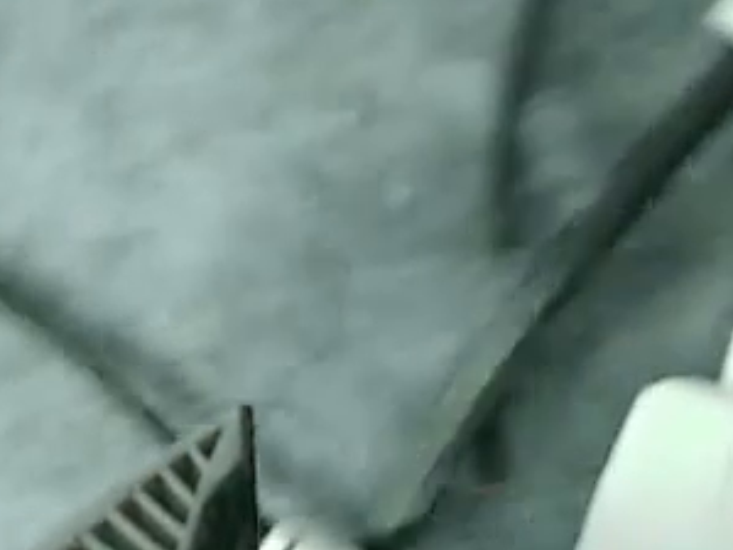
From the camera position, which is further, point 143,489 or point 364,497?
point 364,497

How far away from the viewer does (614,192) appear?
0.135 meters

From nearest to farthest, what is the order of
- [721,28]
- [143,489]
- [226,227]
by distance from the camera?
[143,489], [721,28], [226,227]

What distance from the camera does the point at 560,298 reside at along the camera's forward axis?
140mm

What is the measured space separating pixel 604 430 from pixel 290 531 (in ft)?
0.135

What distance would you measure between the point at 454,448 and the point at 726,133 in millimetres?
53

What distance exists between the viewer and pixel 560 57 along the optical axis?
0.142 metres

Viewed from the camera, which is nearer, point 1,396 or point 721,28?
point 721,28

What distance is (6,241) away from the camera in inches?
6.60

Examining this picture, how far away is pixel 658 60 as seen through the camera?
13.8 cm

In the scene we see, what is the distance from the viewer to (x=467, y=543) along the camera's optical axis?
0.145 metres

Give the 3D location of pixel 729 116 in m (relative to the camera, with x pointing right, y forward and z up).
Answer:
(0.043, 0.132, 0.019)

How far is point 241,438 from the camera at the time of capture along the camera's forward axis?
0.380 ft

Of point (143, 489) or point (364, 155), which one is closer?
point (143, 489)

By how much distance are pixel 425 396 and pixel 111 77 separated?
0.216 feet

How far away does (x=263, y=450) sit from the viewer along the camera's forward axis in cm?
15.4

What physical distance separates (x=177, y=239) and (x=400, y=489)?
0.048 metres

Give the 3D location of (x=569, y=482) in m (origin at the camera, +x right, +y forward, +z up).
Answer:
(0.026, 0.141, -0.026)

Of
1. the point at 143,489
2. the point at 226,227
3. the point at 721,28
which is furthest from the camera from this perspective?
the point at 226,227

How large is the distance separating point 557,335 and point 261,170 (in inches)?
1.86

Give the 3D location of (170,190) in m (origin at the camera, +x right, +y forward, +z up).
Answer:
(-0.028, 0.159, 0.012)

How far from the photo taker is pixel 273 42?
0.155 meters
